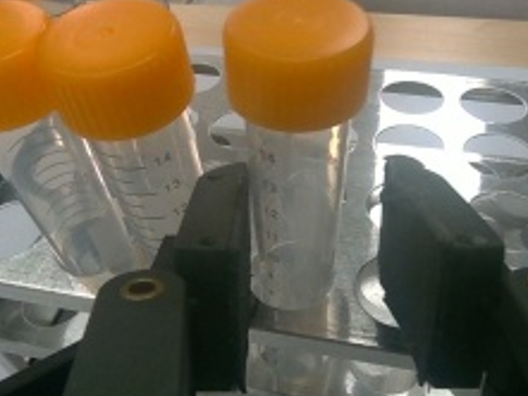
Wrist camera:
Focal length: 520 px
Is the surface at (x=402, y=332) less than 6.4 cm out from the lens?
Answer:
No.
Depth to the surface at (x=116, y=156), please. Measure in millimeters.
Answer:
80 mm.
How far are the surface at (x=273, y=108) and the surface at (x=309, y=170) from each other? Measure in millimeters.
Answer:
13 mm.
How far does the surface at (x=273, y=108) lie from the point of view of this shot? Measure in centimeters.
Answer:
6.7 cm.
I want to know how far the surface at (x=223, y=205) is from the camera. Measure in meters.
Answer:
0.082 m.
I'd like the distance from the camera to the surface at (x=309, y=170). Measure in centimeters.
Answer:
7.7 cm.
